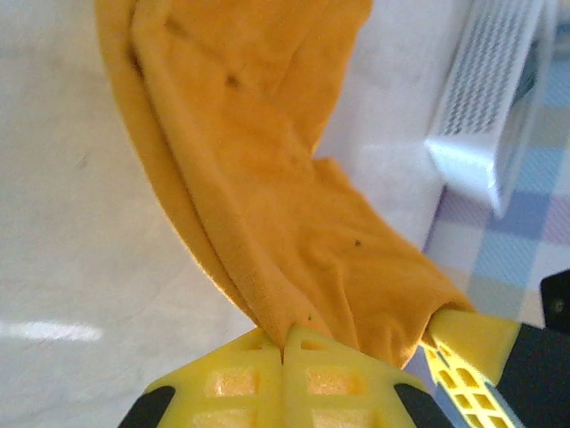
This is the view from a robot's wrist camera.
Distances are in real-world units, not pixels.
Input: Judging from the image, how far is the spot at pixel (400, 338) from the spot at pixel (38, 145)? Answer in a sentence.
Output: The spot at pixel (38, 145) lies at a distance from the spot at pixel (400, 338) of about 20.4 centimetres.
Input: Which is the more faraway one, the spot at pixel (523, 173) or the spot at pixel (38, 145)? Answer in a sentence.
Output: Ranking the spot at pixel (523, 173) and the spot at pixel (38, 145) by depth, the farther comes out as the spot at pixel (523, 173).
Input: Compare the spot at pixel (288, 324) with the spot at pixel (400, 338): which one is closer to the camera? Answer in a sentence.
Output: Of the spot at pixel (288, 324) and the spot at pixel (400, 338), the lower depth value goes to the spot at pixel (288, 324).
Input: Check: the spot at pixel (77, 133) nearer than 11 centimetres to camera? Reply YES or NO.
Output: NO
